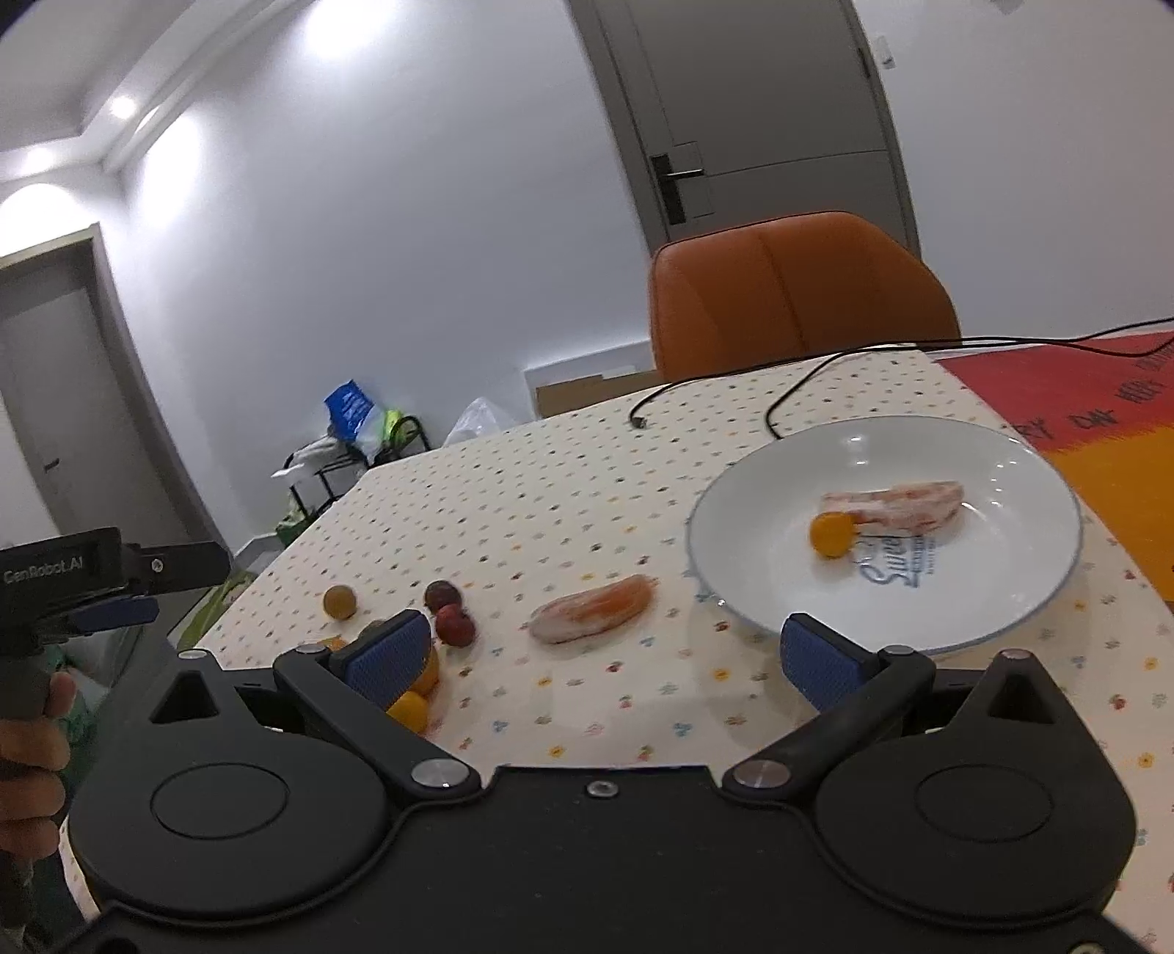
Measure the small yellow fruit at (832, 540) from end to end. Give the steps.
Actual size ≈ 2.5 cm
Endpoints: (832, 511), (832, 558)
Size in the image = 558 - 511 = 47 px
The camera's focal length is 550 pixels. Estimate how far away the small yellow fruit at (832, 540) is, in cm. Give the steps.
Distance = focal length * actual size / size in the image = 550 * 2.5 / 47 = 29.3 cm
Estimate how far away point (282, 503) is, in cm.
236.0
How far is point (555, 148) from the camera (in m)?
1.512
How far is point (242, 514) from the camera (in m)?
2.454
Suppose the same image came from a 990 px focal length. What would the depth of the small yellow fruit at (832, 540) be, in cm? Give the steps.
Distance = focal length * actual size / size in the image = 990 * 2.5 / 47 = 52.7 cm
